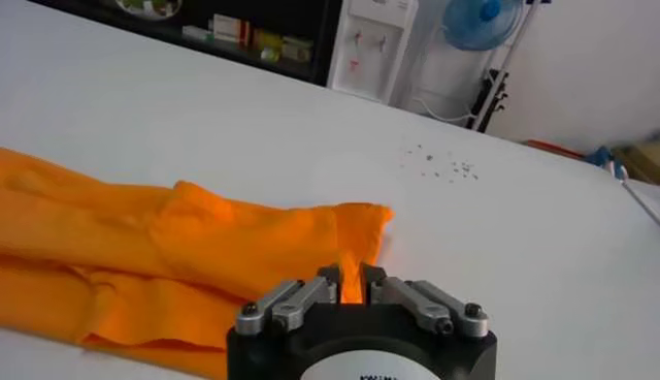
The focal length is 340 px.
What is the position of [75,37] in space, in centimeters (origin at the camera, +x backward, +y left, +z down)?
(-57.7, 44.0, -26.5)

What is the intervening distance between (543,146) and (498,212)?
1751mm

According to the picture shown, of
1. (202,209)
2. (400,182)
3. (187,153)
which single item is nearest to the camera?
(202,209)

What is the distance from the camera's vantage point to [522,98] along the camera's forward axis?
1.786 m

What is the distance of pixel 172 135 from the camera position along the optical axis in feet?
1.357

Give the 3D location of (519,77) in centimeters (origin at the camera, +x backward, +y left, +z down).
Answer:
(-172.7, -94.5, -58.8)

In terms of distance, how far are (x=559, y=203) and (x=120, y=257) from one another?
1.772 feet

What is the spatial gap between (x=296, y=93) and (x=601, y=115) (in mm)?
1884

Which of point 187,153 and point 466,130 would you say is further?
point 466,130

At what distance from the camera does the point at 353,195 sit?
40.0cm

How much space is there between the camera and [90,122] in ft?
1.313

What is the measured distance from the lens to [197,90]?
51.8 cm

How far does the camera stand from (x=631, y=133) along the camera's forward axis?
5.851 feet

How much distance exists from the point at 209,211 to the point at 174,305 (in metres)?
0.086

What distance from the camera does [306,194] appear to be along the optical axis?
383mm

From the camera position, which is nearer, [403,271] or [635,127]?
[403,271]

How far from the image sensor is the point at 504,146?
603 millimetres

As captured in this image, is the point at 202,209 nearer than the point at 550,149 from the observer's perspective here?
Yes

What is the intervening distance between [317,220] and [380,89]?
4.388 ft

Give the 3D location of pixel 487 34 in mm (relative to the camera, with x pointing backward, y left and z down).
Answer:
(-1273, -576, -596)

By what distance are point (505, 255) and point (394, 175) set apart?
0.163 metres

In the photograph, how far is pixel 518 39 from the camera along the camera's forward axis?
1341 millimetres

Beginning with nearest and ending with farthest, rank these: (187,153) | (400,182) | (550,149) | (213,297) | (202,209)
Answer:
(213,297) → (202,209) → (187,153) → (400,182) → (550,149)
